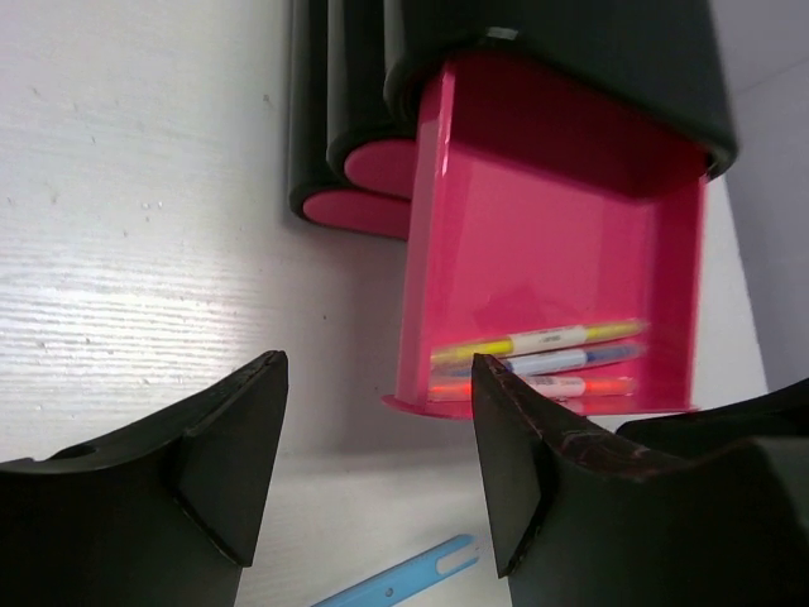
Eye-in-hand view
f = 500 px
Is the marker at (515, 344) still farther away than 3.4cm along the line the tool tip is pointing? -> yes
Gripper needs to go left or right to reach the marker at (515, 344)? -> My answer: right.
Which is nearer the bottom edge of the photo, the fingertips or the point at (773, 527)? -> The point at (773, 527) is nearer the bottom of the photo than the fingertips.
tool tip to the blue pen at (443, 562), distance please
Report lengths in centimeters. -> About 22.6cm straight-line.
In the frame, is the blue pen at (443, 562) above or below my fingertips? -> The blue pen at (443, 562) appears below the fingertips in the frame.
